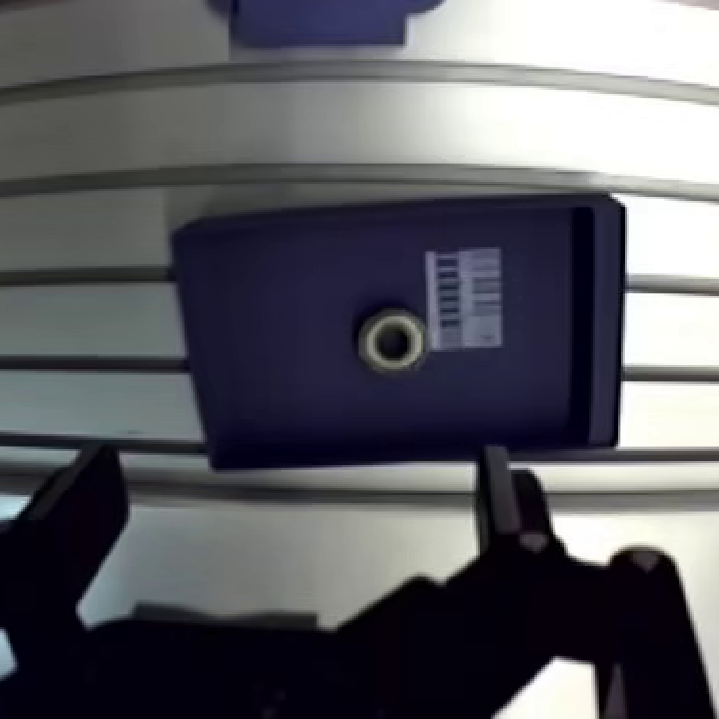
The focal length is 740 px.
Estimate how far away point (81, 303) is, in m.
0.360
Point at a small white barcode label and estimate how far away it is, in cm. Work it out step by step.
Location: (463, 270)
Endpoints: (463, 250), (466, 349)
Size in pixels = √((466 - 463)² + (349 - 250)²) = 99 px
Real size ≈ 5.0 cm
Depth = focal length · real size / size in pixels = 740 · 5.0 / 99 = 37.4 cm
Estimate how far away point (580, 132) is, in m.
0.334
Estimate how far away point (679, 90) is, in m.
0.330
